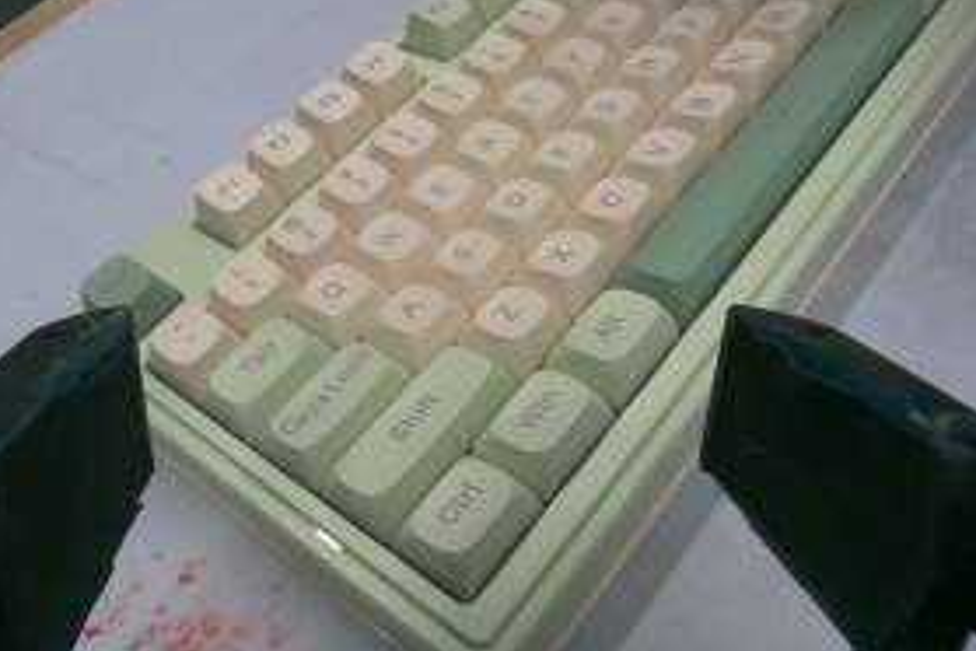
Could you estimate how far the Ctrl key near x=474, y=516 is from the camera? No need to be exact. That's 13 centimetres.
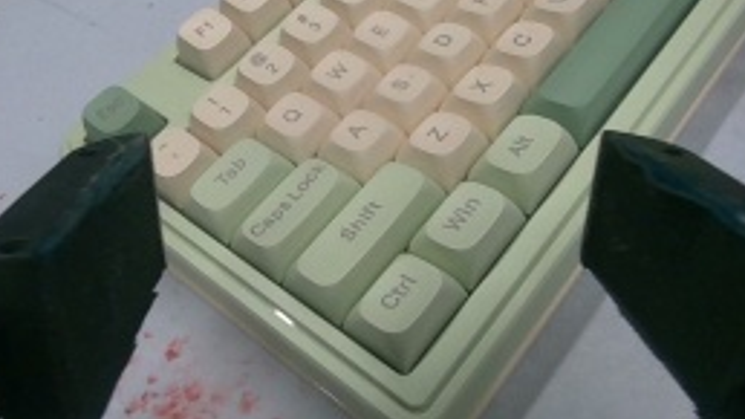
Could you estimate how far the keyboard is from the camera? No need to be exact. That's 17 centimetres.
